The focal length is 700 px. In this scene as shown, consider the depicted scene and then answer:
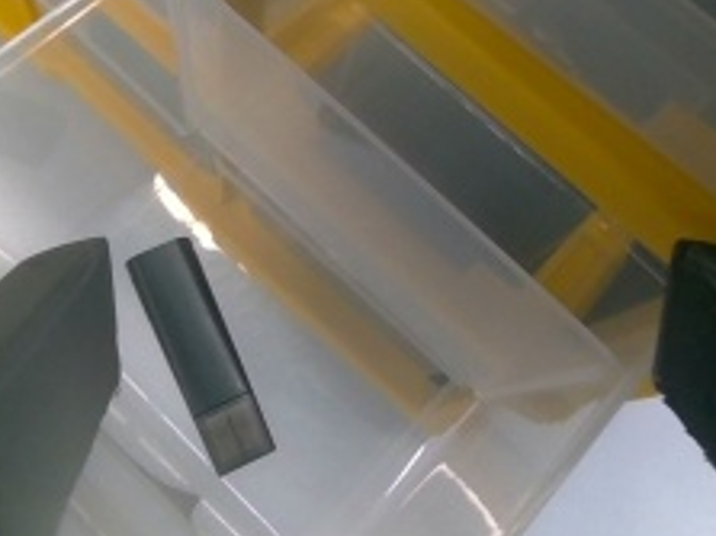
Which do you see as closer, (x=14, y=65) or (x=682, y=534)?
(x=14, y=65)

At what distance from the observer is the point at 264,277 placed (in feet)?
1.018

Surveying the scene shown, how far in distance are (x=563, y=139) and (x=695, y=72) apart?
0.94 inches

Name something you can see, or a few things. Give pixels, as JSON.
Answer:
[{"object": "small USB stick", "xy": [197, 354]}]

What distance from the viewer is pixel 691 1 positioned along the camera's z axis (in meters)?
0.093

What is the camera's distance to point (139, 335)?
0.294 metres

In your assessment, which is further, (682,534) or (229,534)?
(682,534)

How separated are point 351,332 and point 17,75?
202 mm

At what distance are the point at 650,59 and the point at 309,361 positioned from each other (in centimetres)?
22.8

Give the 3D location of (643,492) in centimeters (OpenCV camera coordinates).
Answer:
(12.5, 9.9, 31.9)

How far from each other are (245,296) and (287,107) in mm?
182

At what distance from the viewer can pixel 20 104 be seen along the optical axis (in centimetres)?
13.2

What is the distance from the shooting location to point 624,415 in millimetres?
329

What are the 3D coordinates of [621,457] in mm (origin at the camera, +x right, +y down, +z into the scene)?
(117, 84, 322)

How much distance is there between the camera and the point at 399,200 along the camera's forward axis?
0.136 meters

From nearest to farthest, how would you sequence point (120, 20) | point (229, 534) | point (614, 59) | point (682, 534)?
point (614, 59), point (120, 20), point (229, 534), point (682, 534)

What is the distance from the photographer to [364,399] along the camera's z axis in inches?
12.17

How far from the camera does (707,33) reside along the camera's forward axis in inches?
3.72
